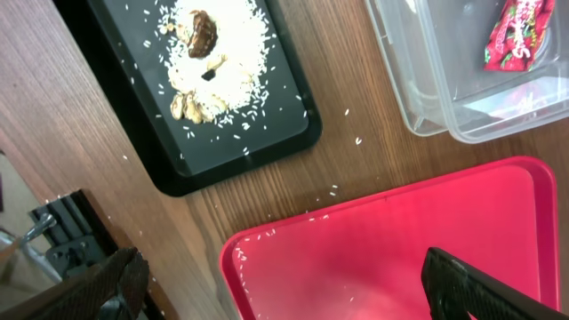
In camera coordinates, point (424, 100) has a depth of 0.301 meters.
The distance between the lens and point (400, 69) is 0.306 meters.
The distance between the lens and point (352, 181) is 0.345 meters.
Point (340, 193) has a depth from the camera of 0.349 meters.
